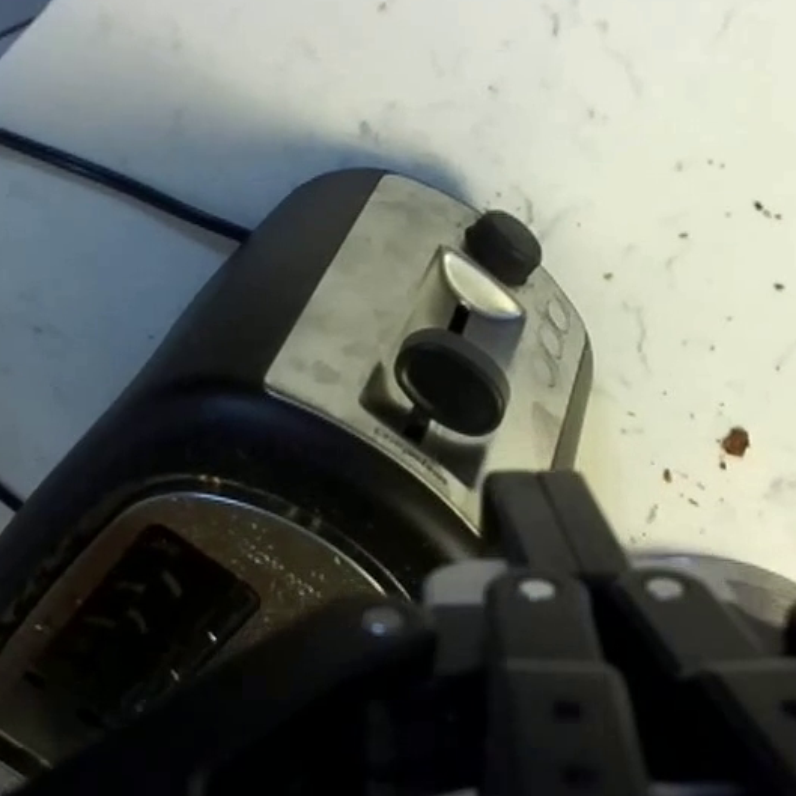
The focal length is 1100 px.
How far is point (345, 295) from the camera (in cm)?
33.9
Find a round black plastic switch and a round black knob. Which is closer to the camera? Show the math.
Round black plastic switch: at (449, 376), depth ≈ 31.4 cm
Round black knob: at (501, 246), depth ≈ 39.1 cm
Compare the depths: 31.4 < 39.1
Closer: round black plastic switch
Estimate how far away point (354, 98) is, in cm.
42.6
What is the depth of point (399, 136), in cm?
43.0
